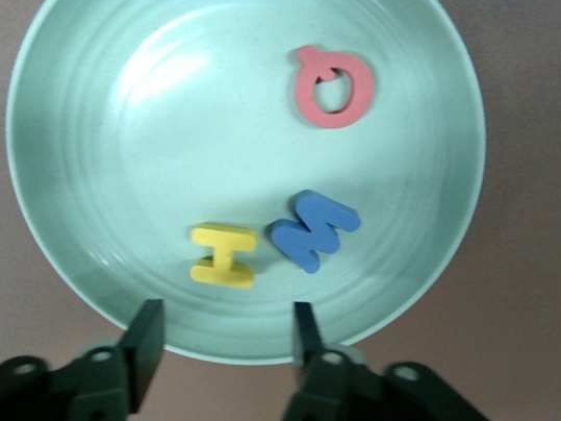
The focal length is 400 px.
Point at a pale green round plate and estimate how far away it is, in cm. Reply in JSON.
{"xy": [73, 230], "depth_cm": 19.8}
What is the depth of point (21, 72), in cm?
16.0
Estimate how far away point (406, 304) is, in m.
0.185
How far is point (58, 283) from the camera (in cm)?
23.0
